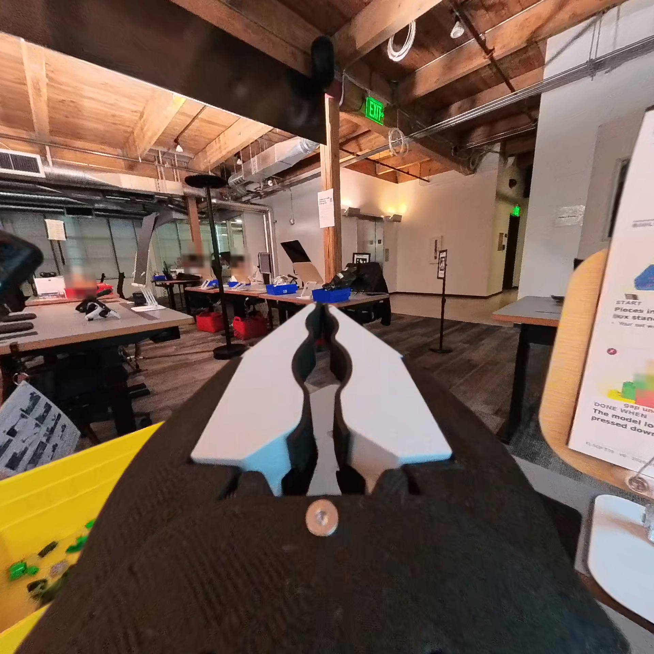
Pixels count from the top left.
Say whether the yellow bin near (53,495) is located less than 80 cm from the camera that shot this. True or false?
true
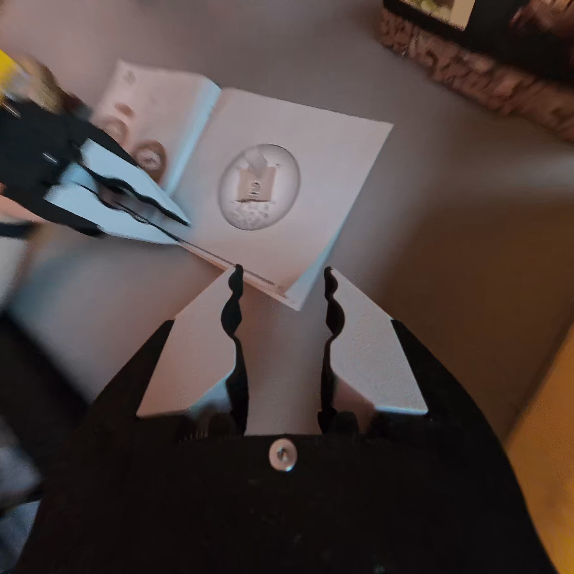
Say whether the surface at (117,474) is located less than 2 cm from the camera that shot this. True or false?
false
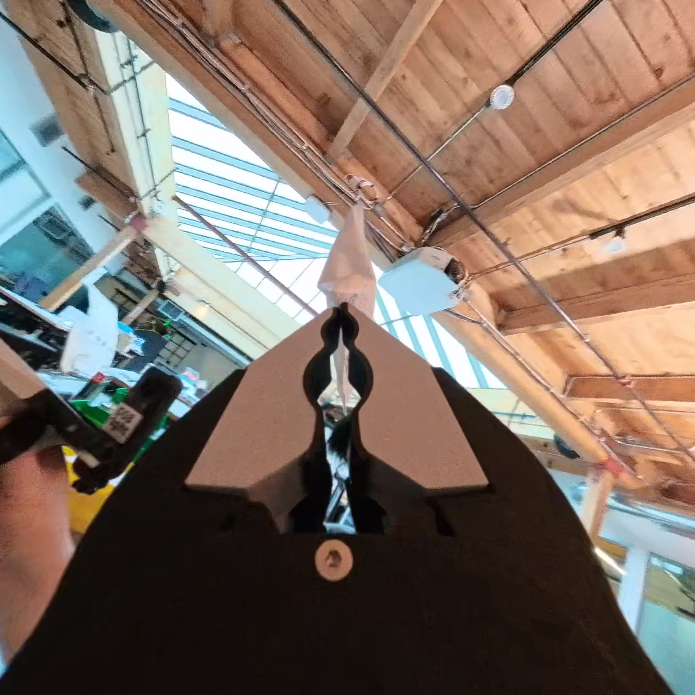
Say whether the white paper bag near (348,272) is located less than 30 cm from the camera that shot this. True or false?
true
